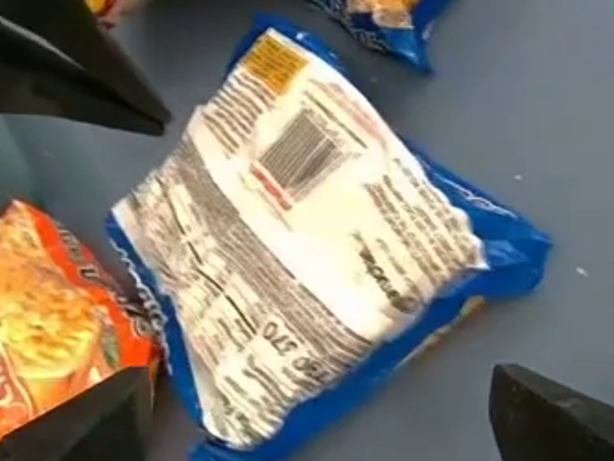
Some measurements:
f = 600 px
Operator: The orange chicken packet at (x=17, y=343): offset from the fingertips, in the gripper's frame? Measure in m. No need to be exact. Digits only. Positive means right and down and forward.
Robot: [-0.11, 0.04, 0.11]
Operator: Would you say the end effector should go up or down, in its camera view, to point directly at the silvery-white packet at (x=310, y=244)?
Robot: up
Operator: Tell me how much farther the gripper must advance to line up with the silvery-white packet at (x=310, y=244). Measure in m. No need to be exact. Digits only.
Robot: 0.07
